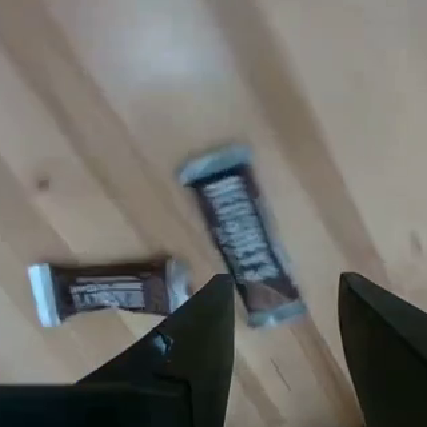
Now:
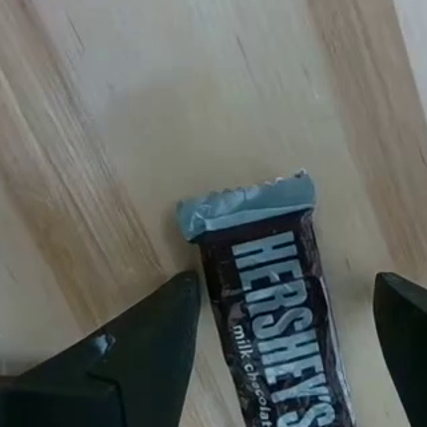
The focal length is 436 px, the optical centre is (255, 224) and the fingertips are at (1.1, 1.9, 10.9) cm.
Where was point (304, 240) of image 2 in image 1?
[244, 179]
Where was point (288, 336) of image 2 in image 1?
[245, 231]
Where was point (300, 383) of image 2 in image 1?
[255, 255]
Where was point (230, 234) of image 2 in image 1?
[206, 180]
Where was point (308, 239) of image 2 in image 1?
[246, 178]
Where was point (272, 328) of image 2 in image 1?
[236, 227]
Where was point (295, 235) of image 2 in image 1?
[239, 177]
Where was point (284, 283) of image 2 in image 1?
[237, 203]
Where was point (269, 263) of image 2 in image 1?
[227, 193]
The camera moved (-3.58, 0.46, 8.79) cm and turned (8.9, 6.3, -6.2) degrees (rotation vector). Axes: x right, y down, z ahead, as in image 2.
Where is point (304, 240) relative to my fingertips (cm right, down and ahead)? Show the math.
Same point in image 1: (244, 179)
Lens distortion: small
Without the rotation = (244, 179) rotated by (-8.9, -6.3, 6.2) degrees = (197, 243)
Disparity in x = 197 − 304 = -107 px
Pixels from centre = 197 − 255 = -58 px
Depth = (focal length × move right − pixels from centre × move ahead) / disparity = (436 × (-3.58) − (-58) × 8.79) / (-107) = (-1560.88 − (-509.82)) / (-107) = -1051.06 / (-107) = 9.8 cm
Right of the camera = (x − centre x) × depth / focal length = (304 − 255) × 9.8 / 436 = 1.1 cm
Down from the camera = (y − centre y) × depth / focal length = (240 − 224) × 9.8 / 436 = 0.4 cm
From the fingertips = (right, down, depth) − fingertips = (1.1, 0.4, 9.8) − (1.1, 1.9, 10.9) = (0.0, -1.5, -1.1) cm
If I closed now, would that point be between the fingertips? maybe
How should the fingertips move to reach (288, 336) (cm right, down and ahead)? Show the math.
Same point in image 1: (245, 231)
Lens distortion: small
Without the rotation = (245, 231) rotated by (-8.9, -6.3, 6.2) degrees = (192, 296)
Disparity in x = 192 − 288 = -96 px
Pixels from centre = 192 − 255 = -63 px
Depth = (focal length × move right − pixels from centre × move ahead) / disparity = (436 × (-3.58) − (-63) × 8.79) / (-96) = (-1560.88 − (-553.77)) / (-96) = -1007.11 / (-96) = 10.5 cm
Right of the camera = (x − centre x) × depth / focal length = (288 − 255) × 10.5 / 436 = 0.8 cm
Down from the camera = (y − centre y) × depth / focal length = (336 − 224) × 10.5 / 436 = 2.7 cm
From the fingertips = (right, down, depth) − fingertips = (0.8, 2.7, 10.5) − (1.1, 1.9, 10.9) = (-0.3, 0.8, -0.4) cm
If I closed now, would that point be between the fingertips? yes
